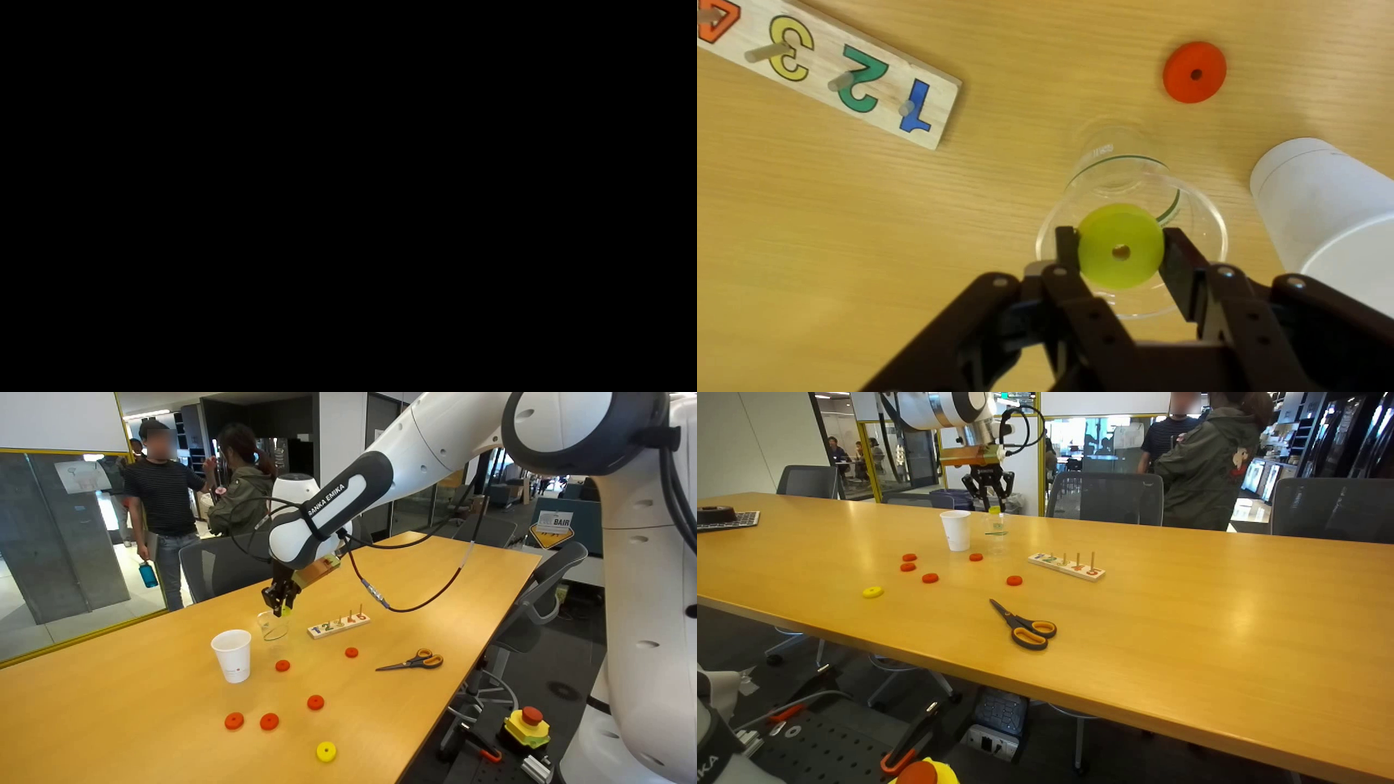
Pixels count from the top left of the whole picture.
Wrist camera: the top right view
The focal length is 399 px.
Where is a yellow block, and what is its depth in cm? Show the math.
Pixel: (1122, 225)
Edges: (1120, 202), (1122, 288)
Size in the image = sqrt((1122 - 1120)^2 + (288 - 202)^2) = 86 px
True size: about 3.7 cm
Depth = focal length * true size / size in the image = 399 * 3.7 / 86 = 17.2 cm
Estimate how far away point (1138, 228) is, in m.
0.16
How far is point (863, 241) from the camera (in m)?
0.35
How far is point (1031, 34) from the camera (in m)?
0.25
